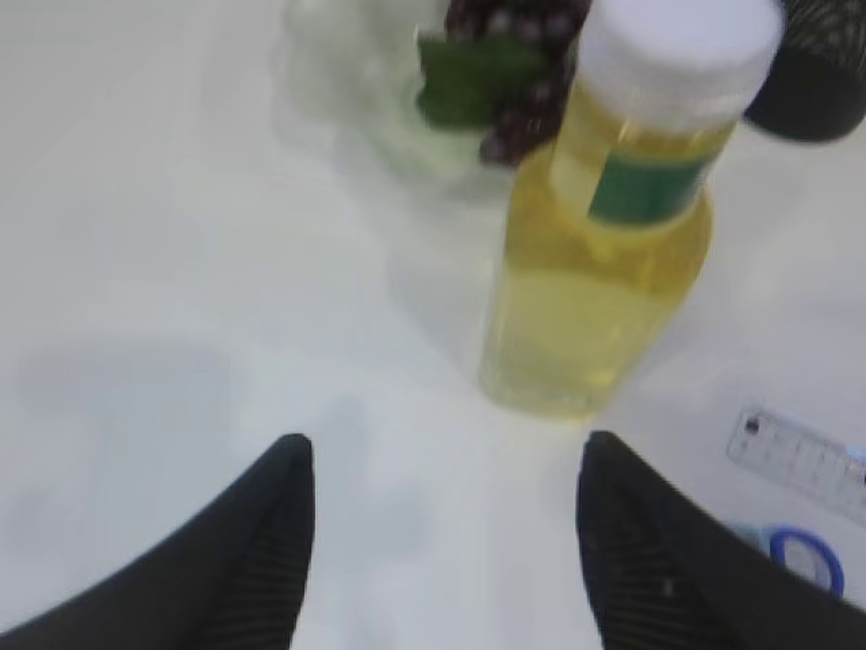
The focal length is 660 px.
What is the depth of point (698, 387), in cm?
30.8
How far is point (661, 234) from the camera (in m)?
0.182
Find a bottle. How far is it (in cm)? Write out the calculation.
Location: (609, 229)
Opposite edges: (524, 162), (711, 227)
Apparent span = sqrt((711 - 524)^2 + (227 - 162)^2) = 198 px
True span ≈ 5.8 cm
Depth = focal length * true span / apparent span = 660 * 5.8 / 198 = 19.3 cm
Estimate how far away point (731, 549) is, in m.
0.081
